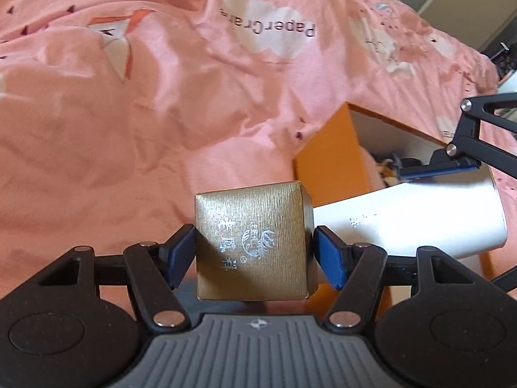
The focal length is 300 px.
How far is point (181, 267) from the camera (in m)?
0.115
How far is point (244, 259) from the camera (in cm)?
13.3
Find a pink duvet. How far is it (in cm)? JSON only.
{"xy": [148, 61], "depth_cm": 33.2}
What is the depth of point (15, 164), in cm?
16.1
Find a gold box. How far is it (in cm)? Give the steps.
Location: (255, 233)
Opposite edges: (252, 187), (258, 300)
Size in the image = √((258 − 252)² + (300 − 187)²) = 113 px
Actual size ≈ 5.3 cm
Depth = focal length × actual size / size in the image = 300 × 5.3 / 113 = 14.1 cm
